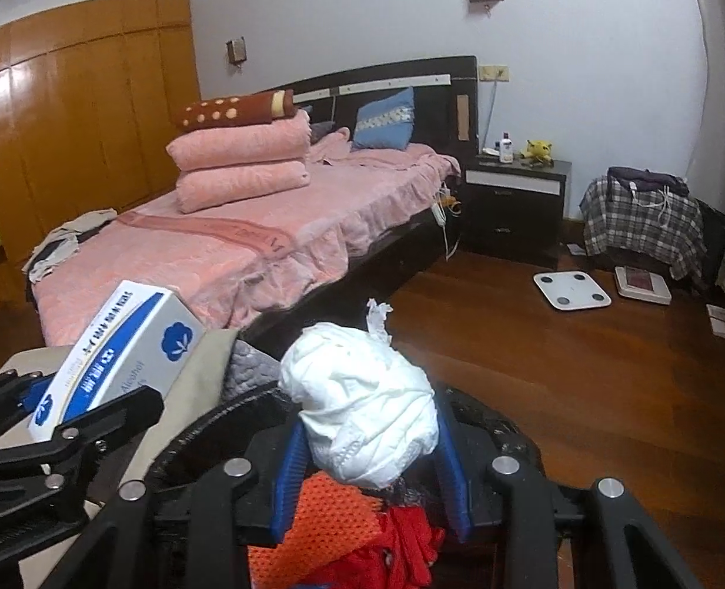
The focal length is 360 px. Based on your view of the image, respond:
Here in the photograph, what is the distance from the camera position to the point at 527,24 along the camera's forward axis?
4.413 ft

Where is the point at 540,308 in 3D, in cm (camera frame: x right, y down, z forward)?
(70.2, 5.1, 130.6)

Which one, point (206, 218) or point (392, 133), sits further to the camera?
point (392, 133)

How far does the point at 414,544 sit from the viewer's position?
0.881ft

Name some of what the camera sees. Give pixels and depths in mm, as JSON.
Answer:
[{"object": "bed", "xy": [264, 240], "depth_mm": 1008}, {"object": "bin", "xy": [517, 434], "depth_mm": 262}]

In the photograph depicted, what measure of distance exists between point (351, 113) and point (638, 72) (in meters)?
1.758

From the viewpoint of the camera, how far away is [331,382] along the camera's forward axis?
0.091 metres

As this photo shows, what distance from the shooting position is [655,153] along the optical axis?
125.0 centimetres

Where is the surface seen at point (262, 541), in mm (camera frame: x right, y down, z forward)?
(-21, 51, 60)

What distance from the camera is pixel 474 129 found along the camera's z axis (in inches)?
69.31

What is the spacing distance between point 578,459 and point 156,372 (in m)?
0.936

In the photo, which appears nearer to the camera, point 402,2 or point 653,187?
point 653,187

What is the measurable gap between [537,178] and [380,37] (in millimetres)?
1357

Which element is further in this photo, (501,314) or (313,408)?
(501,314)

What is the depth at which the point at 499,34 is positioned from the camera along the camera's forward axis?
145.8 centimetres

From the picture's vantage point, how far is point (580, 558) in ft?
0.172

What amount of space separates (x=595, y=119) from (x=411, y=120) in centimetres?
98.1

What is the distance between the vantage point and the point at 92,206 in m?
2.522
